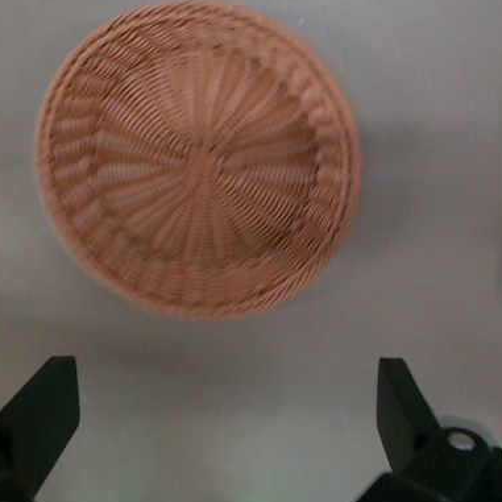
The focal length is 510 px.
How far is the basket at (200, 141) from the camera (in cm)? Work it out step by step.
True span ~ 29.0 cm
Opposite edges: (37, 158), (359, 158)
Span in pixels = 359 - 37 = 322 px
Depth = focal length * true span / span in pixels = 510 * 29.0 / 322 = 45.9 cm
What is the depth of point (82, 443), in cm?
62.2
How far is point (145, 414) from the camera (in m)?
0.606
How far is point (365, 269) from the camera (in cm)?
54.2
